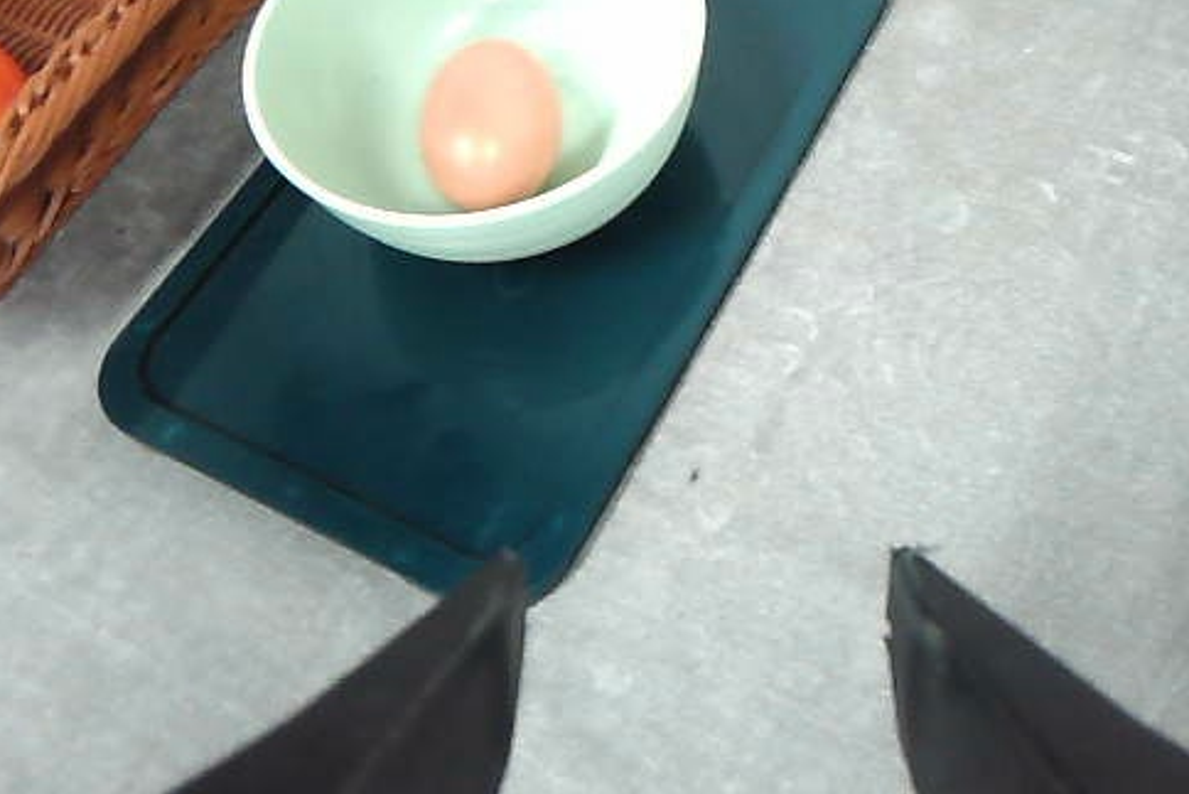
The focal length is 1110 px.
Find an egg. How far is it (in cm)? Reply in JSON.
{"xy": [492, 102], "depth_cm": 33.1}
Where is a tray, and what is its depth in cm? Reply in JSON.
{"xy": [296, 367], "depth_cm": 34.1}
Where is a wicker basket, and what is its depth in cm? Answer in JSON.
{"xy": [131, 40], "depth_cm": 33.5}
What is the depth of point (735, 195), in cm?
35.7
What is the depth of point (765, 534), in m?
0.307
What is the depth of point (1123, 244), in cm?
33.9
